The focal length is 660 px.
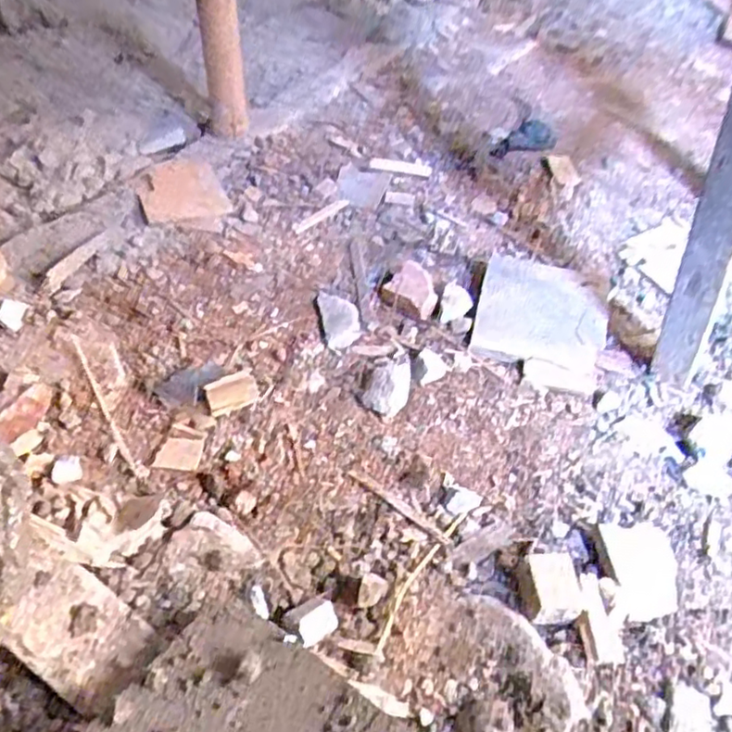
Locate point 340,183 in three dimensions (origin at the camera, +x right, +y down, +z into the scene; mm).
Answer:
(-43, -308, 1105)

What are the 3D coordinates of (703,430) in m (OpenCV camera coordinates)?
(0.403, 0.077, 0.783)

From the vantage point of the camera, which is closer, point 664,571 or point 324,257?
point 664,571

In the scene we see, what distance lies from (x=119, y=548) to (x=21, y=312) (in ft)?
1.25

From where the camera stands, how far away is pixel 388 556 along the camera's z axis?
0.67 meters

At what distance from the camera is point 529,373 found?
2.723 feet

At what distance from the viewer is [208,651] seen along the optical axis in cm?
55.6

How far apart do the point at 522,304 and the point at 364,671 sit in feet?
1.73

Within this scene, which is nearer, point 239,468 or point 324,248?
point 239,468

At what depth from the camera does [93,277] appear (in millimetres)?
934

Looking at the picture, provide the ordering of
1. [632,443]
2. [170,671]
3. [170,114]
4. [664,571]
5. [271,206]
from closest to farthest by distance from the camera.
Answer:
[170,671] → [664,571] → [632,443] → [271,206] → [170,114]

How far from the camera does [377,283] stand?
933mm

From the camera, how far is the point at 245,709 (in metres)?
0.52

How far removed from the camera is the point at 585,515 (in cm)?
71.0

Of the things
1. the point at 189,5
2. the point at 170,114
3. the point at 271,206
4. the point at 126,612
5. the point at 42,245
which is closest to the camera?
the point at 126,612

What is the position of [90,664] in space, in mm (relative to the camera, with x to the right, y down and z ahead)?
(-239, 259, 570)

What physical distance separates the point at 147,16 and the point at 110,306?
0.96 metres

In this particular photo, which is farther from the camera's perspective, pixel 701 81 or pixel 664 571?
pixel 701 81

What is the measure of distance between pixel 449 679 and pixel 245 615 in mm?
194

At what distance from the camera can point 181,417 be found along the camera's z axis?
767 millimetres

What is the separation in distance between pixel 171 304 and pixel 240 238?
170 millimetres

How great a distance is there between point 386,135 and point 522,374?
2.004 ft

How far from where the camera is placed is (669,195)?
1.09 meters
